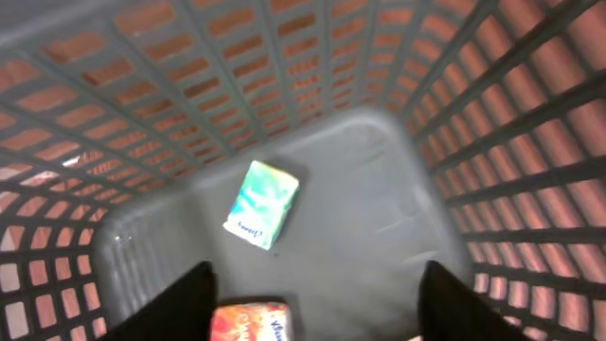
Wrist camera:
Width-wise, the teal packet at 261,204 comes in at 5.3 cm.
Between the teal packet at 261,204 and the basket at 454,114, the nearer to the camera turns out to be the basket.
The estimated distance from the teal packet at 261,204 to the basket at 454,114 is 19.0 cm.
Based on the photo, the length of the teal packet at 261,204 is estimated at 7.6 cm.
